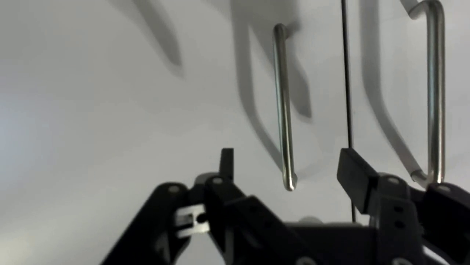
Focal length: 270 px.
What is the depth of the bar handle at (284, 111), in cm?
18.3
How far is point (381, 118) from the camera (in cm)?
19.0
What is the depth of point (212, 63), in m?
0.202
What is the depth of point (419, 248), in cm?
7.4
